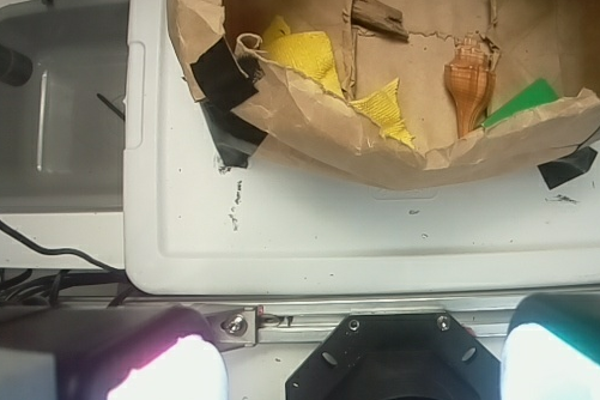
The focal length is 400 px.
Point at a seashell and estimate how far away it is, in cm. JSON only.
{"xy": [466, 76], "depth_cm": 27.6}
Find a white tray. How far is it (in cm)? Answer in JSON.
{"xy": [261, 229], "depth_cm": 28.8}
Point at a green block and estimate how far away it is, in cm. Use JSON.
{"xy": [532, 94], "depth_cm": 28.3}
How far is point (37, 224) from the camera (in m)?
0.29
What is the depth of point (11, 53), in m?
0.30
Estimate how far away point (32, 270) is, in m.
0.29
